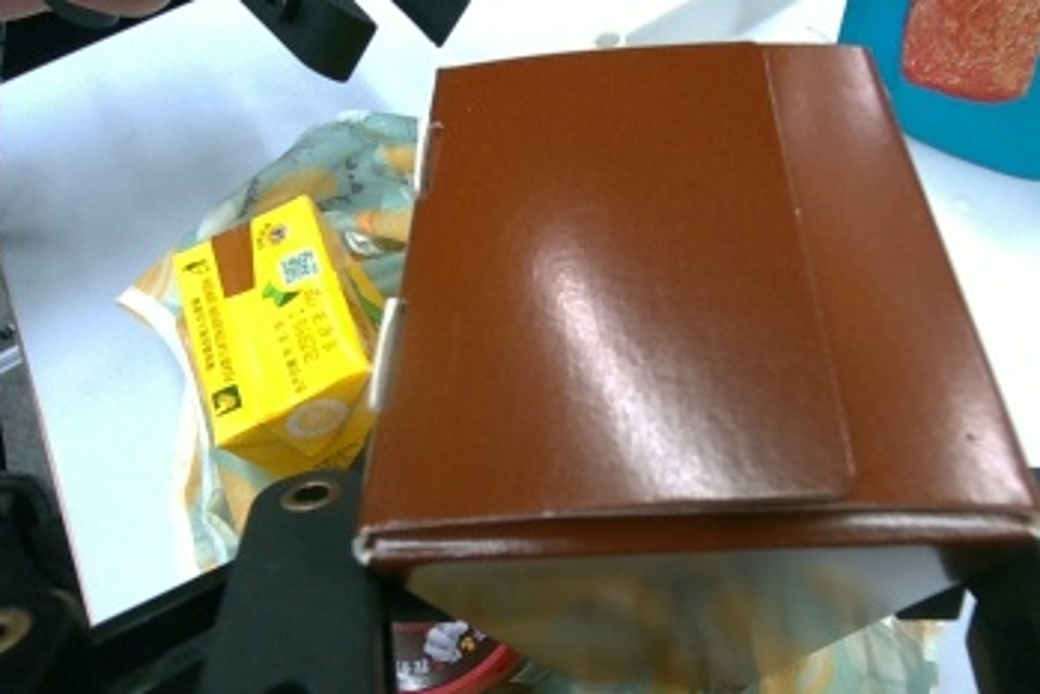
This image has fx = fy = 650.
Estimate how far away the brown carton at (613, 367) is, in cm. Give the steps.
Actual size ≈ 6.3 cm
Edges: (391, 367), (987, 367)
Size in the image = 987 - 391 = 596 px
Depth = focal length · actual size / size in the image = 650 · 6.3 / 596 = 6.9 cm
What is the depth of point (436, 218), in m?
0.079
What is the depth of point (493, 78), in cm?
9.1
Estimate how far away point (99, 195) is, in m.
0.351
